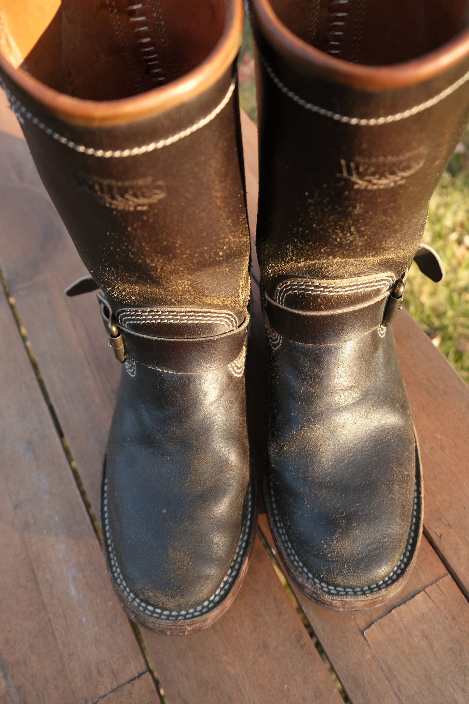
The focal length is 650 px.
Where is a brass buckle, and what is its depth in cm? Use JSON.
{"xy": [394, 302], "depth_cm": 44.0}
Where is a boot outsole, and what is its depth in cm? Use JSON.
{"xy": [351, 594], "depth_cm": 43.8}
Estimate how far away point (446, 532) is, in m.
0.494
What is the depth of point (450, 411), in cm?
54.4
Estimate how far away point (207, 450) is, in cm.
46.5
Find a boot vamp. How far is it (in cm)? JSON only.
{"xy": [343, 456], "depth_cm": 46.0}
